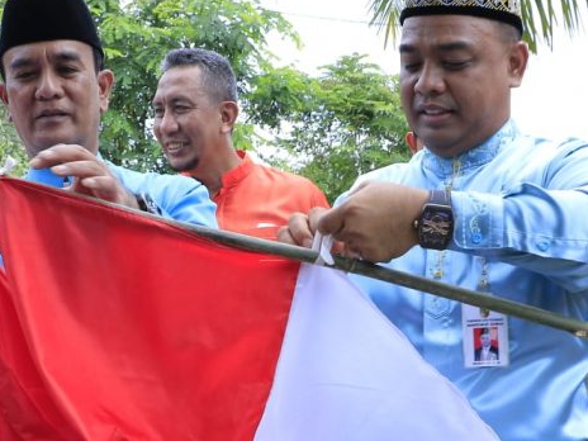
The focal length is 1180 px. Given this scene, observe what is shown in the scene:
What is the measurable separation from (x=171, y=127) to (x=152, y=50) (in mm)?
8776

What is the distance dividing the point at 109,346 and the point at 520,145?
3.27ft

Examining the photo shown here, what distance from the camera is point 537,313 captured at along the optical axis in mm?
2035

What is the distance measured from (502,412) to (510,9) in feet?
2.84

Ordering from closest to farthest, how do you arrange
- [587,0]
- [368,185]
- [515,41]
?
[368,185] → [515,41] → [587,0]

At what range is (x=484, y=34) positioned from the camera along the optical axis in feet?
8.19

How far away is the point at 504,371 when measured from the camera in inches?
93.6

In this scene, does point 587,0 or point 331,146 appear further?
point 331,146

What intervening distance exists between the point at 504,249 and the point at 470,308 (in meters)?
0.33

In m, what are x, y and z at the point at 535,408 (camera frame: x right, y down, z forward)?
(0.48, 0.38, 2.34)

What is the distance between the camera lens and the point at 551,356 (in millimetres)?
2367

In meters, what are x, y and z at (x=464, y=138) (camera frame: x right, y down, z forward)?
(0.37, -0.18, 2.55)

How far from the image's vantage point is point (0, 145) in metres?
11.2

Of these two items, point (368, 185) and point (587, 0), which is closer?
point (368, 185)

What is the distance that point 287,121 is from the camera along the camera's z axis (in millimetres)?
15697

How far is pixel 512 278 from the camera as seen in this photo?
94.2 inches

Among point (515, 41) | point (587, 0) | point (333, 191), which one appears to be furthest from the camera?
point (333, 191)

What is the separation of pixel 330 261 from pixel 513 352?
1.58 ft

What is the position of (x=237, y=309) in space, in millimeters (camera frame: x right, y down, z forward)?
(-109, 173, 2277)

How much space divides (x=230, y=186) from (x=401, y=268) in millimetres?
2479

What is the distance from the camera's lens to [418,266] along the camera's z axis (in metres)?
2.56

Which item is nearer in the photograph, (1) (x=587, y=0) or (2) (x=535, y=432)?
(2) (x=535, y=432)

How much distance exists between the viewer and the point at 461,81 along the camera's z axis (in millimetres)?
2482
